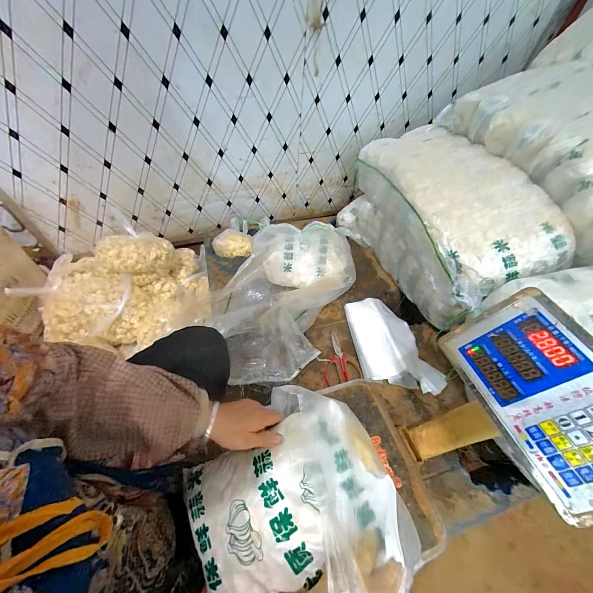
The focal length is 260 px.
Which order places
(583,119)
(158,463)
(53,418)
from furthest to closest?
(583,119) > (158,463) > (53,418)

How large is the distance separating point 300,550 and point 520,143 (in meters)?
0.92

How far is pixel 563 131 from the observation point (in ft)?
1.86

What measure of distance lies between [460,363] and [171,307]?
75.3 centimetres

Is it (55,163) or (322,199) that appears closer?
(55,163)

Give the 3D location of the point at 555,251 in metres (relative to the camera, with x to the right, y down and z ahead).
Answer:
(0.546, -0.096, 0.548)

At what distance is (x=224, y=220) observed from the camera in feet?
3.53

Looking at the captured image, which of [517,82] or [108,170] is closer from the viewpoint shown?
[517,82]

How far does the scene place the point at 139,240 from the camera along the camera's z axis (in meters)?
0.82

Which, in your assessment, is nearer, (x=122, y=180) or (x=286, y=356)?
(x=286, y=356)

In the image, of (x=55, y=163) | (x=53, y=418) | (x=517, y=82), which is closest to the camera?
(x=53, y=418)

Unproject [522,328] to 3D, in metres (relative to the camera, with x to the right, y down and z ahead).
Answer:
(0.307, 0.044, 0.352)

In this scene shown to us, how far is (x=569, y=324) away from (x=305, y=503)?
1.337ft

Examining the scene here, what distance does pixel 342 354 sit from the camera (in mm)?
712

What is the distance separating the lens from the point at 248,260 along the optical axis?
797 millimetres

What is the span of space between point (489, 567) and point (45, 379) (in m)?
0.93

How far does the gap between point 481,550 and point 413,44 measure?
137.7 centimetres

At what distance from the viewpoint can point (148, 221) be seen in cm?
98.4

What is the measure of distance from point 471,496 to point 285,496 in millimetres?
449

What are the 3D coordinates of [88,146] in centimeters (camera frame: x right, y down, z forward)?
(-60.9, -43.9, 76.1)

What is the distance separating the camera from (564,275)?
1.675 feet

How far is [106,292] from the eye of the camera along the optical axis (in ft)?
2.43

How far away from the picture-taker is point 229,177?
967 millimetres
